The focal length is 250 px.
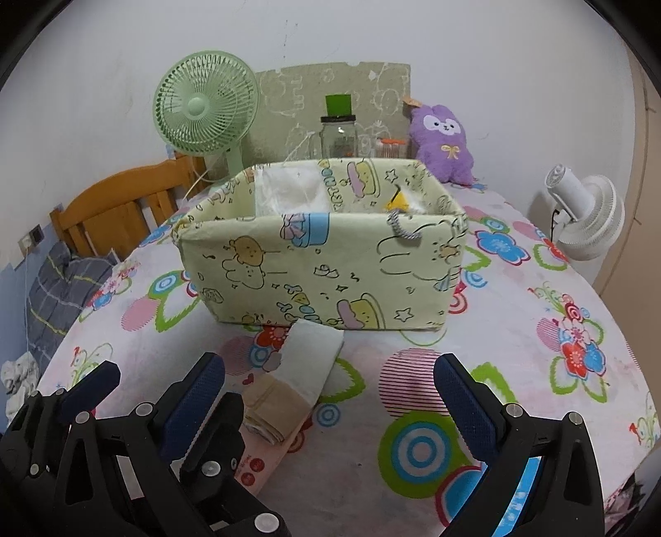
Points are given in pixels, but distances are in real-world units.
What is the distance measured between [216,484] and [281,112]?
0.68 meters

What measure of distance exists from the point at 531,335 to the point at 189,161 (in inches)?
29.73

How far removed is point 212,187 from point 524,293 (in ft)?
2.03

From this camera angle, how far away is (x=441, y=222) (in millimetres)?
127

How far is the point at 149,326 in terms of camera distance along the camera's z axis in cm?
21.3

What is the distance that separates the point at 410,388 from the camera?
0.500 ft

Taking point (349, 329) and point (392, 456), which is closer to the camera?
point (392, 456)

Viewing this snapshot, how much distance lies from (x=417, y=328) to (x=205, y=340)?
0.571ft

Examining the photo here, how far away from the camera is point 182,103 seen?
1.017 ft

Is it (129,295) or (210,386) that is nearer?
(210,386)

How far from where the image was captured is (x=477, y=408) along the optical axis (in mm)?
67

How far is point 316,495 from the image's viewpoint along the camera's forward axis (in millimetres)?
103

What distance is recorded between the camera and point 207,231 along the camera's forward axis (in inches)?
5.59

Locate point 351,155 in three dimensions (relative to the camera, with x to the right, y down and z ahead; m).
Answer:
(0.045, -0.251, 0.457)

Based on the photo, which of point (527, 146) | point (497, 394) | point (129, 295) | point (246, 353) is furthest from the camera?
point (527, 146)

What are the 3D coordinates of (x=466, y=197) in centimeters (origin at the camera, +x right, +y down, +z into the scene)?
(25.6, -15.8, 40.5)

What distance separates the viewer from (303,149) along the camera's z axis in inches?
22.85

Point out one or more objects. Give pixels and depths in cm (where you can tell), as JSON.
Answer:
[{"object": "flowered tablecloth", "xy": [413, 330], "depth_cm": 18.8}, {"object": "folded white cloth", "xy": [310, 359], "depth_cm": 15.8}, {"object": "pink packet", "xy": [260, 462], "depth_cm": 11.1}, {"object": "purple plush", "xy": [444, 144], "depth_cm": 43.5}, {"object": "open box", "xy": [322, 264], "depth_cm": 15.3}, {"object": "beige band", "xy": [272, 403]}]
